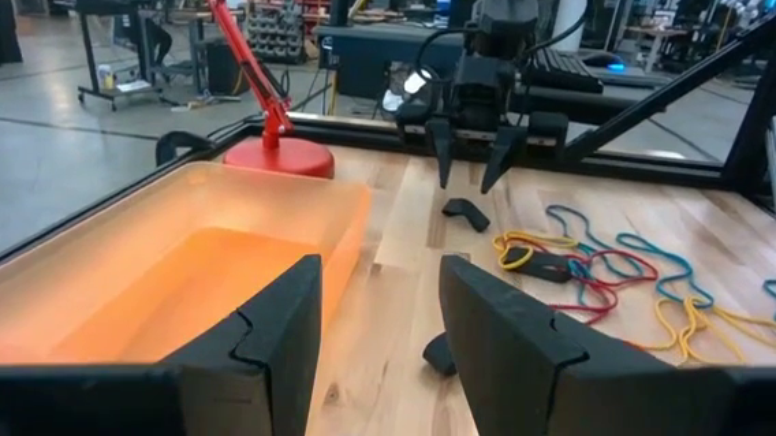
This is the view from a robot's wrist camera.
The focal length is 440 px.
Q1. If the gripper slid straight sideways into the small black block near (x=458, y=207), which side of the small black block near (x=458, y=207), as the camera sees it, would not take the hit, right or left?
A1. Right

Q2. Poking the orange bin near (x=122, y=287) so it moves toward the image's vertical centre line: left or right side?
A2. Left

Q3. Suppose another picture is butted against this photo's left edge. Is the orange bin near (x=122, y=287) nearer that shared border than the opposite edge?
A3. Yes

